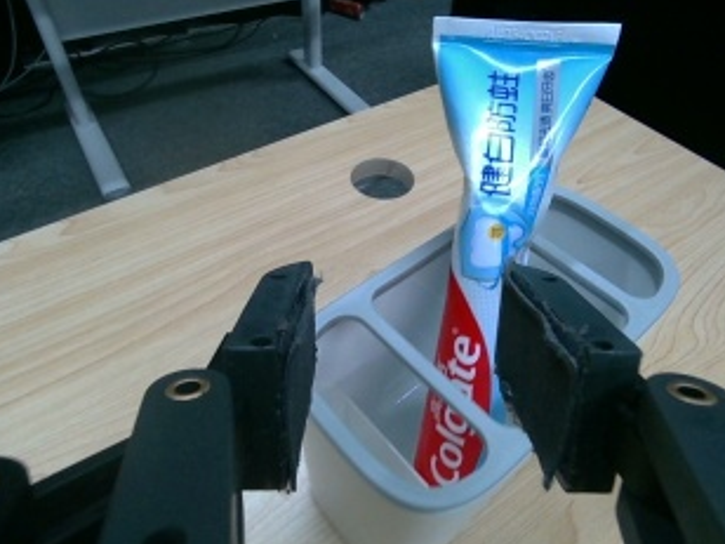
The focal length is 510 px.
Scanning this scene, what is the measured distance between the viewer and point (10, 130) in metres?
1.44

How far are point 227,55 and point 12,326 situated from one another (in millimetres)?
1689

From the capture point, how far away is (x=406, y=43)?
6.289 ft

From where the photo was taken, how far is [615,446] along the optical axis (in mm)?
74

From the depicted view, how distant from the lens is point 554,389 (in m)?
0.08

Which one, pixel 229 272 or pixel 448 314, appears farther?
pixel 229 272

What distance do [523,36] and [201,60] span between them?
1.81m

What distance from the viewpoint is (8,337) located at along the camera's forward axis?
0.29 meters

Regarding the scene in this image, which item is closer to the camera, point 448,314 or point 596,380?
point 596,380

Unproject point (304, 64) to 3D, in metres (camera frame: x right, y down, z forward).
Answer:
(-0.192, -0.689, 1.701)

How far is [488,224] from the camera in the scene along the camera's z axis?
0.552ft

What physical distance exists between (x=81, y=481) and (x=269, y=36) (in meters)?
2.05

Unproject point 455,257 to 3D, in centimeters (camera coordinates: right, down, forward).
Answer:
(3.2, -0.5, 17.7)

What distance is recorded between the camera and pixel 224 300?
1.032 ft

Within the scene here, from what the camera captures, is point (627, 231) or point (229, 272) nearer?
point (627, 231)

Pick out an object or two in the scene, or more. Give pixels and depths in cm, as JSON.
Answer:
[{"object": "grey plastic holder", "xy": [389, 488], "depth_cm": 13.6}]

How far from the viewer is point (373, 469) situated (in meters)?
0.14

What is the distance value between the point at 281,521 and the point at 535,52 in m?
0.22
